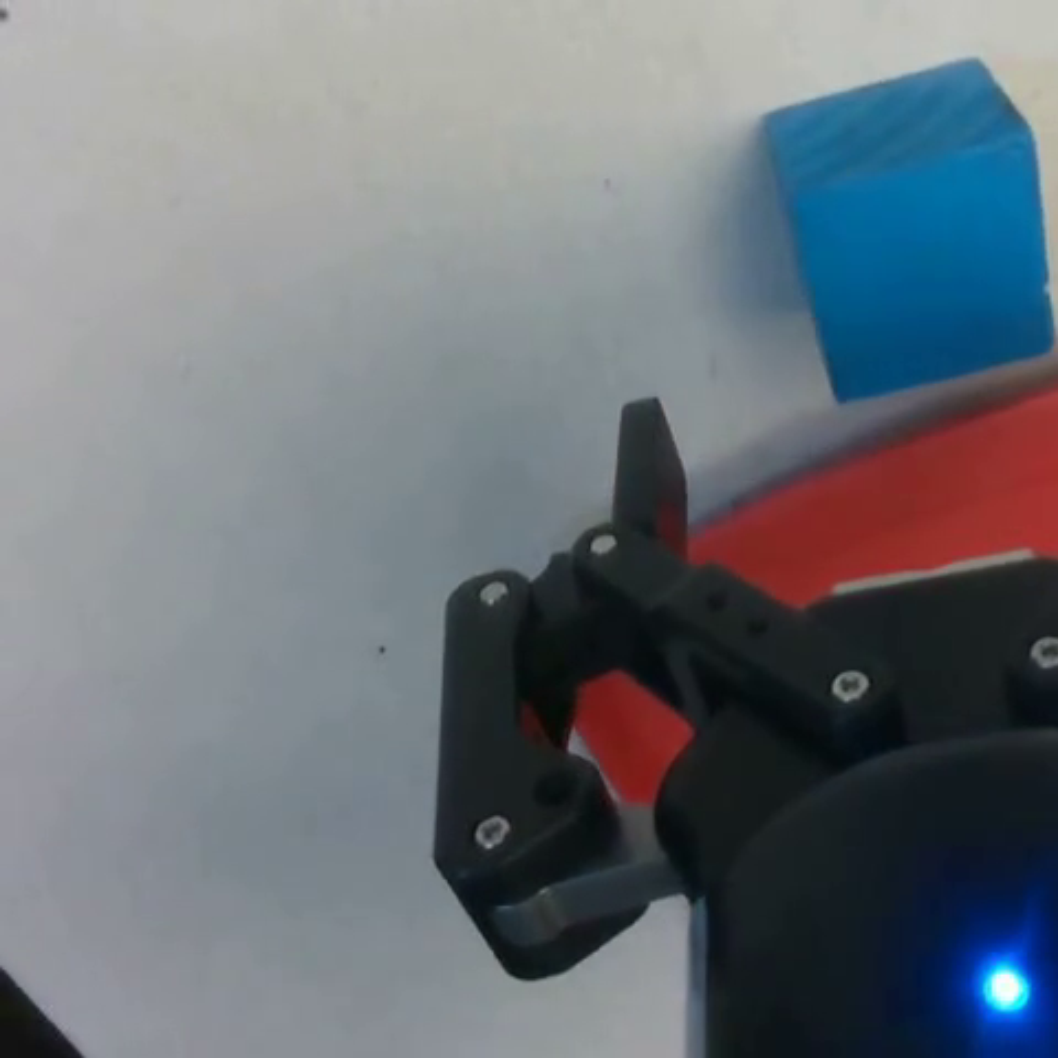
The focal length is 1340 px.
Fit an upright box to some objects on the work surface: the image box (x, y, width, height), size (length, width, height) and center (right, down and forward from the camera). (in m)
blue wooden cube: [765, 60, 289, 341]; [0.050, 0.048, 0.051]; [0.081, -0.067, 0.285] m

